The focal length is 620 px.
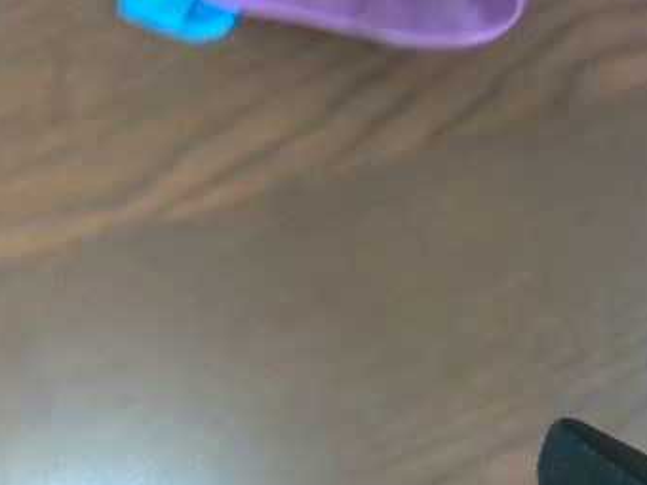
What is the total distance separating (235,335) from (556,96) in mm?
207

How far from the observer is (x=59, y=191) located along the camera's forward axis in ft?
1.006

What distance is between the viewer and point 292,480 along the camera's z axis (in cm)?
30.6

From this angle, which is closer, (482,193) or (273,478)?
(273,478)

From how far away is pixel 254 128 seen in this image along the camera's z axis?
0.321 m

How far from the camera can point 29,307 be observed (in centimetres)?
29.9

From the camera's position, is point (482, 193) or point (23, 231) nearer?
point (23, 231)

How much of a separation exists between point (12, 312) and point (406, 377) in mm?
203

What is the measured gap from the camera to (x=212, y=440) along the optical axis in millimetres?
304

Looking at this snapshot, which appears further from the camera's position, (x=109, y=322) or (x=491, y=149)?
(x=491, y=149)

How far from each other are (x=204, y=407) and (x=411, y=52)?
0.213m

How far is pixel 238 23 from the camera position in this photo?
0.325 meters

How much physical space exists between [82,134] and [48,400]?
0.457 feet

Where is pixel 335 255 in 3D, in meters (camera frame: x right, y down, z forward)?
(0.005, 0.007, 0.319)

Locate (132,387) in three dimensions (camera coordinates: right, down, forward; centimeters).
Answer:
(-9.7, 7.3, 30.2)

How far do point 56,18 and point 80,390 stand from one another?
0.199 m

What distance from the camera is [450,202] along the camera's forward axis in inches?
12.93

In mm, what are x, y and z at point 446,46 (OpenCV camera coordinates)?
(62, -102, 336)

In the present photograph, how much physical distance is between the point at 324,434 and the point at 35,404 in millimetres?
147

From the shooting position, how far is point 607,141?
34.0 cm

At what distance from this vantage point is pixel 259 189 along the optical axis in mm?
318
